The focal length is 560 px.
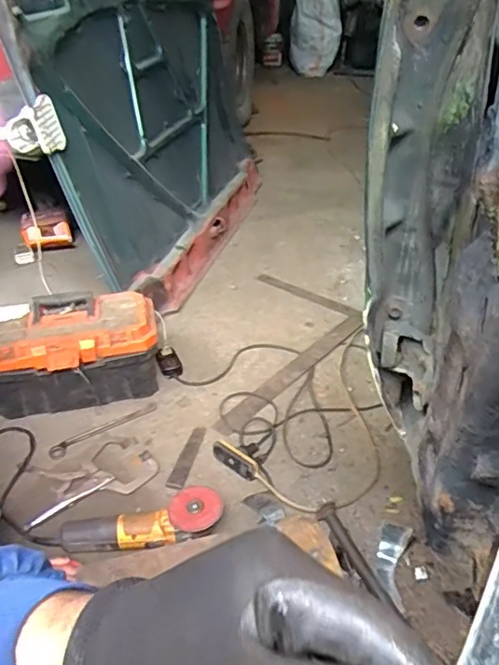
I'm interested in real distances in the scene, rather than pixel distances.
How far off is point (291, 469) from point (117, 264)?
74.5 cm

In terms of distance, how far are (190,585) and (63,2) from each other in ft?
5.061

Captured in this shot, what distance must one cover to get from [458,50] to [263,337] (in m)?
1.180

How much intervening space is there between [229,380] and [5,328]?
0.537 m

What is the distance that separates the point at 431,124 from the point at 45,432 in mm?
1160

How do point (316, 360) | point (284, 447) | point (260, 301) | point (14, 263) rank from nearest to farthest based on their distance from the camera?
point (284, 447) < point (316, 360) < point (260, 301) < point (14, 263)

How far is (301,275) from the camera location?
6.340 feet

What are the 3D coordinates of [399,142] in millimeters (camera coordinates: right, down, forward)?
(130, -165, 485)

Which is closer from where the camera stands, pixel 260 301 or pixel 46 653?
pixel 46 653

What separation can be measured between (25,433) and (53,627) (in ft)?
3.760

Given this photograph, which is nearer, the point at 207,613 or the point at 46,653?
the point at 207,613

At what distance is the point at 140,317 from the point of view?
51.06 inches

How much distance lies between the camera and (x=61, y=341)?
1.230 m

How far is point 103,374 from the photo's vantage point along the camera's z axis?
1.277 m

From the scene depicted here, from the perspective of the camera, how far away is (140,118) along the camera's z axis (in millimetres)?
1675

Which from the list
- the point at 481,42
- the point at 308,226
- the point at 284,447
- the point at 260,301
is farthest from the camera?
the point at 308,226

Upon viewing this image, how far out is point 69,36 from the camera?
135.1cm

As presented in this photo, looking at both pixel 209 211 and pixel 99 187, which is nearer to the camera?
pixel 99 187

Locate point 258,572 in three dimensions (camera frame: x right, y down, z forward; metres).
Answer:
(0.004, 0.094, 0.219)

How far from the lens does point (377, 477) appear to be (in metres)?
1.164

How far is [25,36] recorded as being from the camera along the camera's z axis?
1180 mm

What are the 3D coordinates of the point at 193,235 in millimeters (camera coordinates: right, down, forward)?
(-184, -320, 1875)

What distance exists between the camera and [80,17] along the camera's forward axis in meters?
1.449
